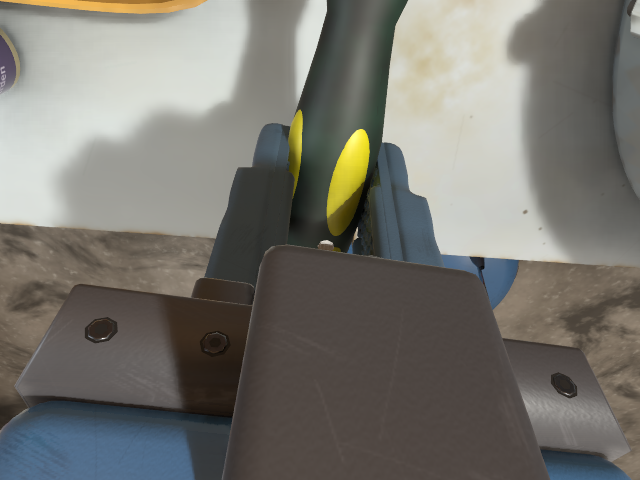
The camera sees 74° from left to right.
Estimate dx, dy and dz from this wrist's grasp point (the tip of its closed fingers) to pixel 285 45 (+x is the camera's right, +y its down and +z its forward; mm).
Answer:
(-19, -67, 49)

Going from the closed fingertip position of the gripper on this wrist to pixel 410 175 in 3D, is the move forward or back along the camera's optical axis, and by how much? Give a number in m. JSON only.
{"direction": "forward", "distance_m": 0.090}

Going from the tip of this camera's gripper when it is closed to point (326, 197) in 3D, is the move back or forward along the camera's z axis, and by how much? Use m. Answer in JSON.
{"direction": "back", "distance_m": 0.022}

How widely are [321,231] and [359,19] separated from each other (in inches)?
2.52

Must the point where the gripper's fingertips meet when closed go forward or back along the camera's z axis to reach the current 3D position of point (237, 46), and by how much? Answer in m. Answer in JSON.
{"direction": "forward", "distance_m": 0.049}

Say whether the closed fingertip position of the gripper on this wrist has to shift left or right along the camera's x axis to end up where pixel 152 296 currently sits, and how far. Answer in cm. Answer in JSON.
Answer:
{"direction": "left", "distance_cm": 3.1}

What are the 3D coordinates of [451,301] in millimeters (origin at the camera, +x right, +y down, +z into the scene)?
(17, 8, 54)

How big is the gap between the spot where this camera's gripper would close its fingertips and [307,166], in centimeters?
2.6

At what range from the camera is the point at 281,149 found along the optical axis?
0.435ft

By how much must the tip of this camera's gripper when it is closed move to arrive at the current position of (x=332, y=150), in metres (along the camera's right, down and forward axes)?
(0.001, 0.001, -0.031)

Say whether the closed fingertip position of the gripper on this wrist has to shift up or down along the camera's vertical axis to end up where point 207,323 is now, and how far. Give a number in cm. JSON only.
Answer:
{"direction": "down", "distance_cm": 4.1}

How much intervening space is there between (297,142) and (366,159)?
22mm

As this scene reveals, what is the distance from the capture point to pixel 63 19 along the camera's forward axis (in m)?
0.20

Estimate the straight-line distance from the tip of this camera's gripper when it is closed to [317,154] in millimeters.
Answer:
29

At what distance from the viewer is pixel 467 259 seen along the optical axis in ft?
2.98

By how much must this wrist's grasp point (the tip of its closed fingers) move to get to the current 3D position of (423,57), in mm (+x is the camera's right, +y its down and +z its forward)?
(48, -62, 52)

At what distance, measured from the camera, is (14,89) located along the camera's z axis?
0.22 meters

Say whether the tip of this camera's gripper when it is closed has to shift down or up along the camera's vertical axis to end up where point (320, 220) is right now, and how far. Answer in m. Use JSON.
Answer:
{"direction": "down", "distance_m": 0.021}

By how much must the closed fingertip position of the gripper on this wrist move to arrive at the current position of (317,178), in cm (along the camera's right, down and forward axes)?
(-0.3, 0.8, -2.5)
